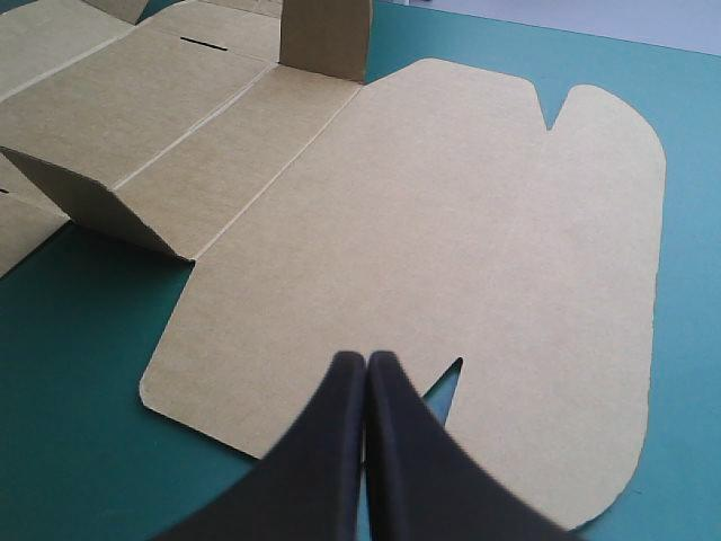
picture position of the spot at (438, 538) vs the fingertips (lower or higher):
lower
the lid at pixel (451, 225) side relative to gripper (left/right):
right
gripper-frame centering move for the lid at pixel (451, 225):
0.064 metres to the right / 0.056 metres down
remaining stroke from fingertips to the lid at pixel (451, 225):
0.276 metres
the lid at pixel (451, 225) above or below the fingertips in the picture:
above
